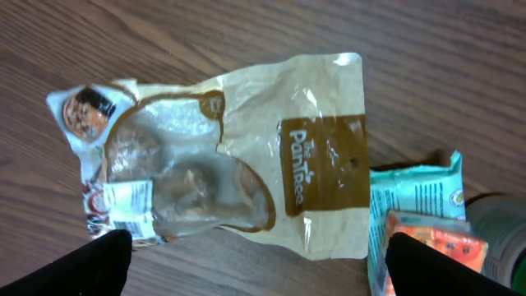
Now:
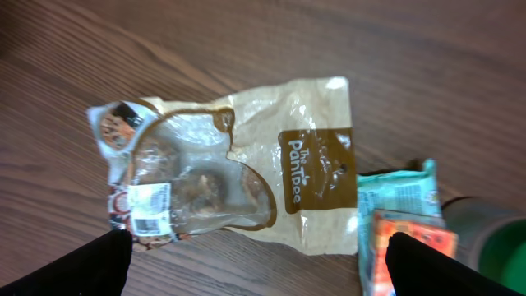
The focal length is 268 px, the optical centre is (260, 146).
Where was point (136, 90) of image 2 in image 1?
[108, 69]
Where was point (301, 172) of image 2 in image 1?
[304, 168]
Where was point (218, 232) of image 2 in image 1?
[210, 231]
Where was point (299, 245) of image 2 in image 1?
[302, 249]
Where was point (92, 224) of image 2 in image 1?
[69, 223]
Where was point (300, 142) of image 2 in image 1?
[303, 133]
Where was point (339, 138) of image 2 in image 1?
[349, 127]
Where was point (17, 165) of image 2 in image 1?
out of view
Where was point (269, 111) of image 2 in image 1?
[265, 95]
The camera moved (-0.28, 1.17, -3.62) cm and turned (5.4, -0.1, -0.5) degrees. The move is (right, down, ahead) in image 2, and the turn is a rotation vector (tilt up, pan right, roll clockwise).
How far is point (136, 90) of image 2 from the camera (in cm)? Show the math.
In image 1: (108, 69)
Lens distortion: small
Corrected for the turn = (108, 69) rotated by (-5.4, 0.1, 0.5) degrees = (113, 94)
Parallax in x = 113 - 136 = -23 px
Pixels from centre = 113 - 260 = -147 px
Depth = (focal length · move right - pixels from centre · move ahead) / parallax = (268 · (-0.28) - (-147) · (-3.62)) / (-23) = (-75.04 - 532.14) / (-23) = -607.18 / (-23) = 26.4 cm
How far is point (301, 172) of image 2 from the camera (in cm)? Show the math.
In image 1: (304, 168)
Lens distortion: small
Corrected for the turn = (304, 168) rotated by (-5.4, 0.1, 0.5) degrees = (305, 194)
Parallax in y = 194 - 172 = 22 px
Pixels from centre = 194 - 146 = 48 px
Depth = (focal length · move down - pixels from centre · move ahead) / parallax = (268 · 1.17 - 48 · (-3.62)) / 22 = (313.56 - (-173.76)) / 22 = 487.32 / 22 = 22.2 cm
